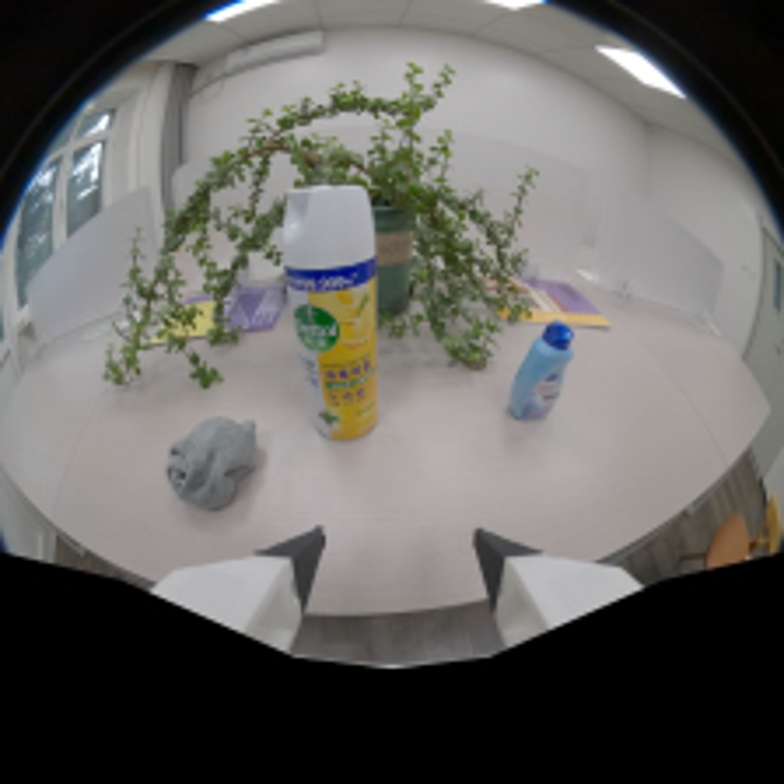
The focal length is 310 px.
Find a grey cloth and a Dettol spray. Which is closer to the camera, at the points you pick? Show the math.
Grey cloth: pixel (204, 470), depth ≈ 20.3 cm
Dettol spray: pixel (327, 232), depth ≈ 15.9 cm
Compare the depths: 15.9 < 20.3
Closer to the camera: Dettol spray
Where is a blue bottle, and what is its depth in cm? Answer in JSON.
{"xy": [537, 386], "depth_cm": 27.1}
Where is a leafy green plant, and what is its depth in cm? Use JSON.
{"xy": [460, 246], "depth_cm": 40.0}
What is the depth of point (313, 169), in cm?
30.1
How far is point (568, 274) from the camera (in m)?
0.608
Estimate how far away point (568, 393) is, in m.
0.338
